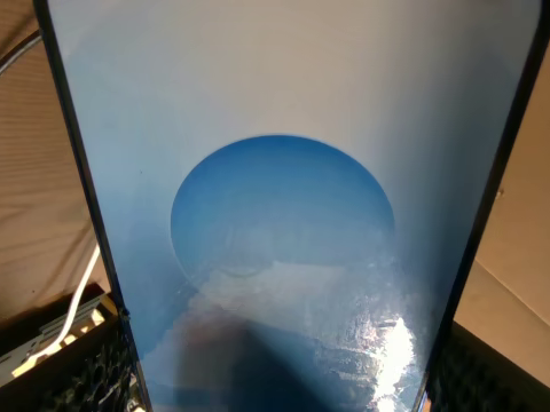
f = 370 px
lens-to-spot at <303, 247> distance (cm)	7.4
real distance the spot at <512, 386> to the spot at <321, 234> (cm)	4.1
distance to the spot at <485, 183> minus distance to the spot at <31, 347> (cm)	-37.9
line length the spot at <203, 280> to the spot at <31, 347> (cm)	48.2
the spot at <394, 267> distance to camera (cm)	7.5
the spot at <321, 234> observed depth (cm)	7.3
